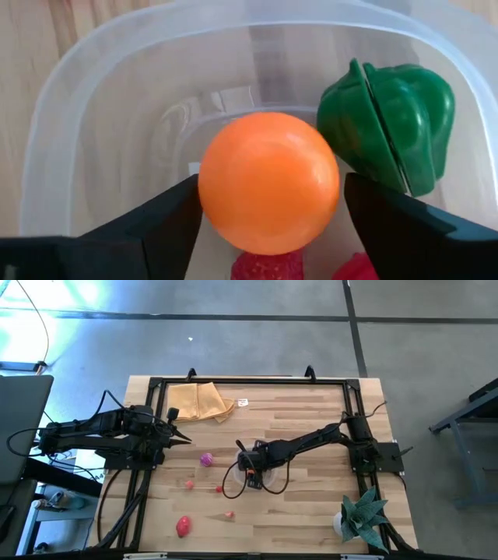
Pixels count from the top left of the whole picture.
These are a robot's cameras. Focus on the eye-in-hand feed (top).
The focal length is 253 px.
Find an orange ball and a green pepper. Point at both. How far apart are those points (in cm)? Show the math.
Orange ball: pixel (267, 183), depth: about 8.1 cm
Green pepper: pixel (396, 127), depth: about 8.2 cm
Gap in the image plane: about 4.6 cm
Depth gap = 8.2 - 8.1 = 0.1 cm
Distance = sqrt(gap in the image plane^2 + depth gap^2) = sqrt(4.6^2 + 0.1^2) = 4.6 cm
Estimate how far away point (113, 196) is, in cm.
12.1
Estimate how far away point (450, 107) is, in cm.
8.4
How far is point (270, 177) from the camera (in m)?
0.08
